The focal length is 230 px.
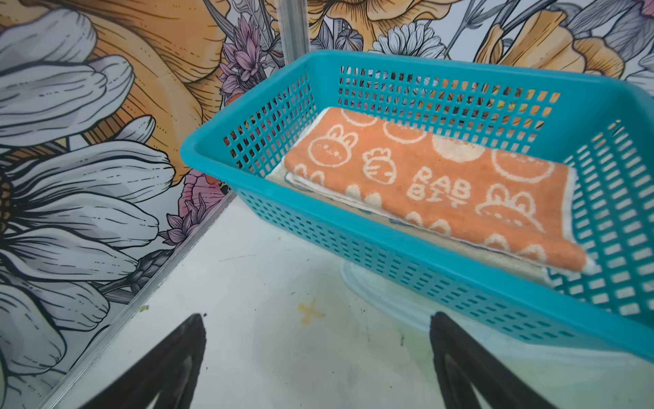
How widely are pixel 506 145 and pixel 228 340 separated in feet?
1.174

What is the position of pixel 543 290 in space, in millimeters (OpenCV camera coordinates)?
(98, 38, 100)

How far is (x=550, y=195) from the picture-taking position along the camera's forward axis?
201 millimetres

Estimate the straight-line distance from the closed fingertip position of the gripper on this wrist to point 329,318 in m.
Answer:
0.116

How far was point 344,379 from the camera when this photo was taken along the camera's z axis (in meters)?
0.172

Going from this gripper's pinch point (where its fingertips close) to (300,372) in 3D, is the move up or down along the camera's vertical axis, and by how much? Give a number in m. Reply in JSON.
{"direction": "down", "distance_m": 0.075}

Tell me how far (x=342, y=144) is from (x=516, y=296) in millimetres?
205

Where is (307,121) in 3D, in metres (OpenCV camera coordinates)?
(-0.017, -0.104, 0.339)

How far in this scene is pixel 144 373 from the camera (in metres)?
0.065

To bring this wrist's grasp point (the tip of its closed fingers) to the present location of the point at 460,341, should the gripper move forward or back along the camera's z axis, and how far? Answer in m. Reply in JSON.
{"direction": "back", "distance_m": 0.017}

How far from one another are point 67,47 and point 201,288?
0.213 metres

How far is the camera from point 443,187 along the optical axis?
8.84 inches

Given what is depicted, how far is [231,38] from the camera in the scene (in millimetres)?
309

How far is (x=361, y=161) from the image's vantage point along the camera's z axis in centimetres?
25.3

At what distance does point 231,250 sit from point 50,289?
150mm

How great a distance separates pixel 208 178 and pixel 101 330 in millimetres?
196

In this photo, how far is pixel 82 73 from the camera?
7.40 inches

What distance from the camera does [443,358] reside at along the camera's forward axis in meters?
0.087

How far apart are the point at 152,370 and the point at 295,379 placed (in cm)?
13.9

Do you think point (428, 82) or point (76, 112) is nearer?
point (76, 112)

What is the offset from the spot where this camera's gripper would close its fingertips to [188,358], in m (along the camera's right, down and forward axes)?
(-0.046, 0.004, -0.011)

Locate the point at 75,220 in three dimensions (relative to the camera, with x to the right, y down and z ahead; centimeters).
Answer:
(-21.9, 2.0, 20.6)

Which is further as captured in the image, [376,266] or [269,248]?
[269,248]

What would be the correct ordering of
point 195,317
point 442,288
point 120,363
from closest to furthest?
point 195,317, point 442,288, point 120,363

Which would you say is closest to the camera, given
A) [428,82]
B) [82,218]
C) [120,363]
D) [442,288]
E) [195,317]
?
[195,317]

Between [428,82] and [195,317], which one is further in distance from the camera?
[428,82]

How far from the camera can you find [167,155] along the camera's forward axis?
0.269 metres
